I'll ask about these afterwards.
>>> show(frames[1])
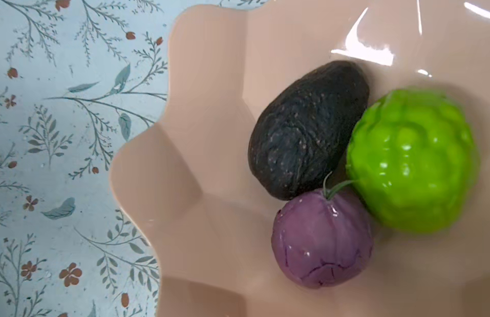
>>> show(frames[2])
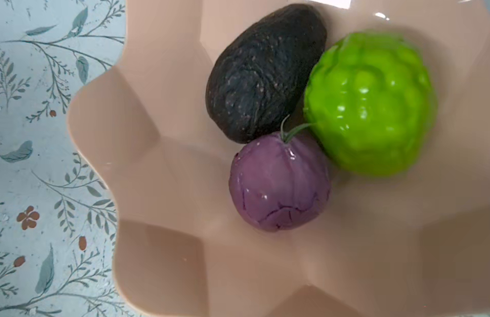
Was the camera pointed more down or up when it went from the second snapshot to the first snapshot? up
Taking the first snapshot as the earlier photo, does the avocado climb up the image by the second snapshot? yes
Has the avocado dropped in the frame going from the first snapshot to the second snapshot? no
